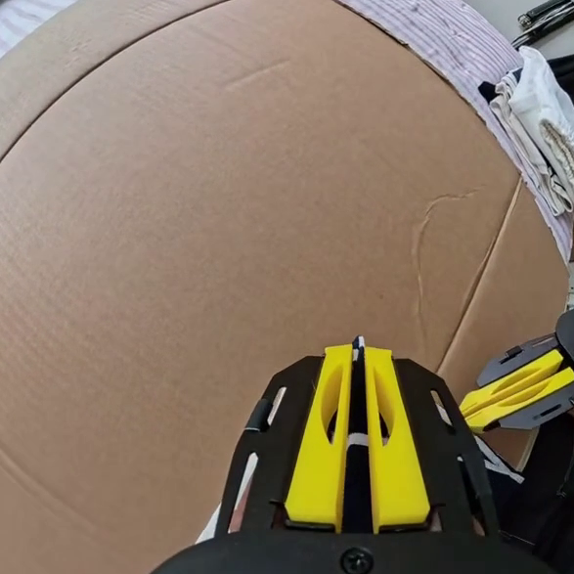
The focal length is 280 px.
(1) If I'm looking through this camera, how far away is the surface at x=526, y=193, in cm? Roughly is fine. Digits only.
Solution: 47
(2) I'm trying to figure out if the surface at x=152, y=246 or the surface at x=434, y=175 is closer to the camera. Which?
Solution: surface at x=152, y=246
(3) in the picture how much farther away the surface at x=422, y=215 is than the surface at x=304, y=335
In cm, please. Roughly is fine. Digits only.
Solution: 7
